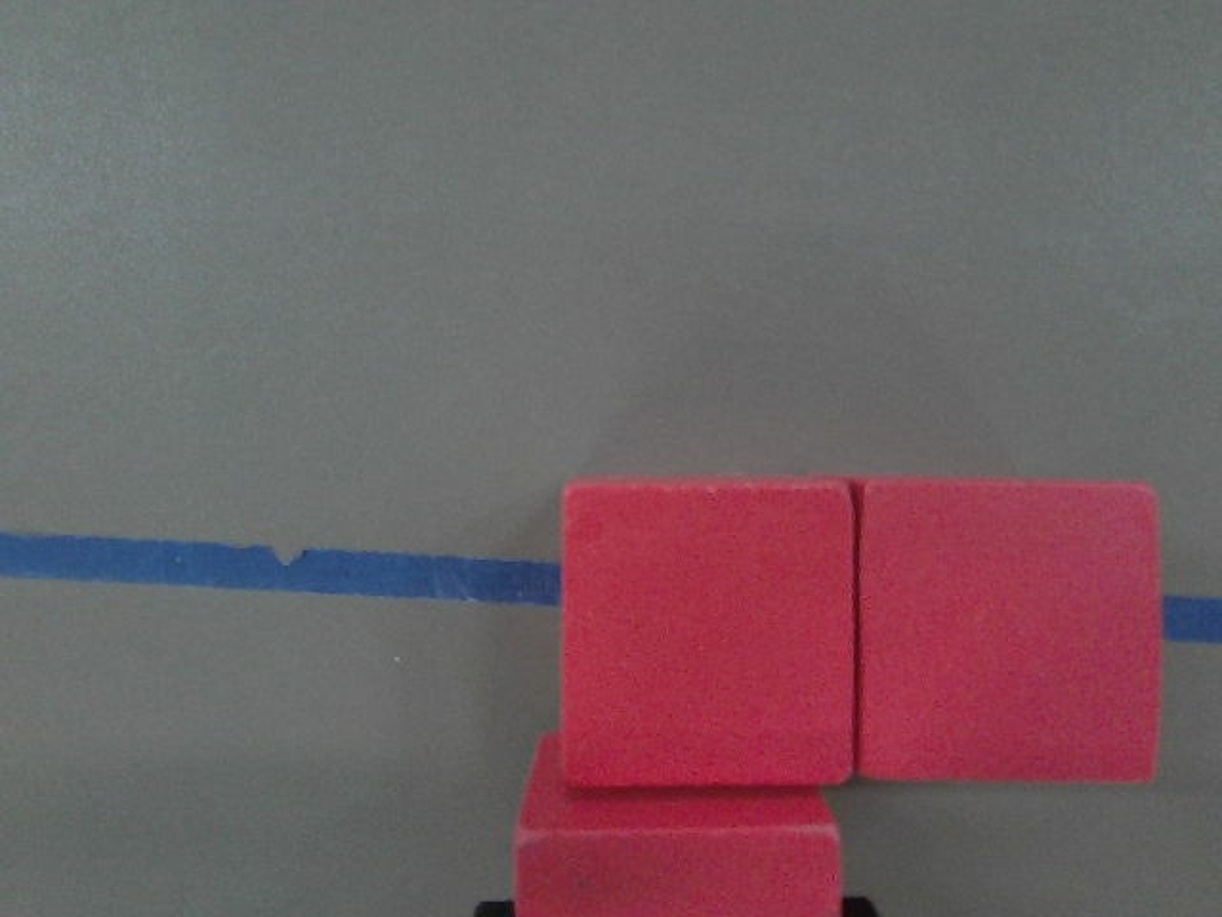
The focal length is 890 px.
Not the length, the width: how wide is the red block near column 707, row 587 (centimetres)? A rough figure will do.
5
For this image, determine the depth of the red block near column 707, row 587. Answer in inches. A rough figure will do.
6
